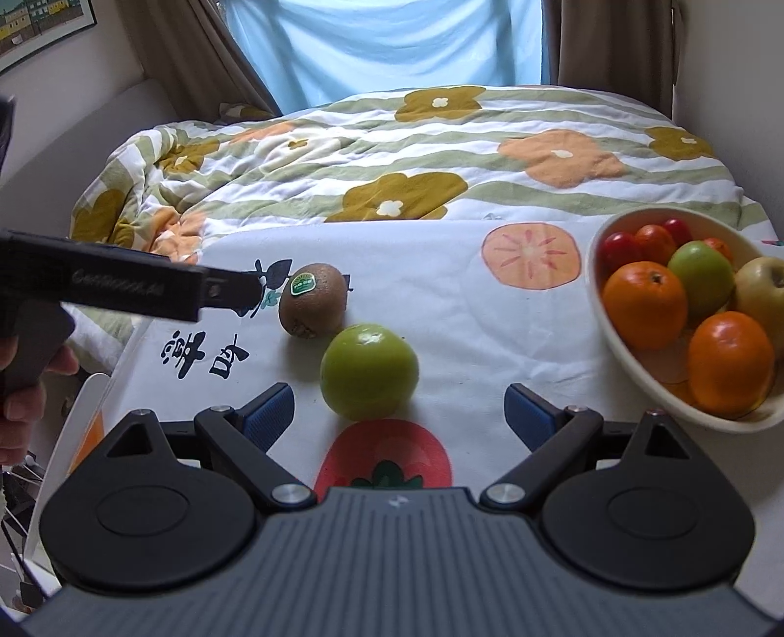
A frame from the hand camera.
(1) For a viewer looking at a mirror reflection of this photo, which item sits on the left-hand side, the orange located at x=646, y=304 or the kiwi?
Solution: the orange
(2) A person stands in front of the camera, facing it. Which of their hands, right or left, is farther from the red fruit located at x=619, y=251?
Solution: right
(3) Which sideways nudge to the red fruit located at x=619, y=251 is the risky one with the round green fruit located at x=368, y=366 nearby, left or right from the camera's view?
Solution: left
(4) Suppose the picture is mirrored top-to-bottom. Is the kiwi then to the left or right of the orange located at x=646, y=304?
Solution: left
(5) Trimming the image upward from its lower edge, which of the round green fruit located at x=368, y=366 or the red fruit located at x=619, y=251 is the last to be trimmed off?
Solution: the red fruit
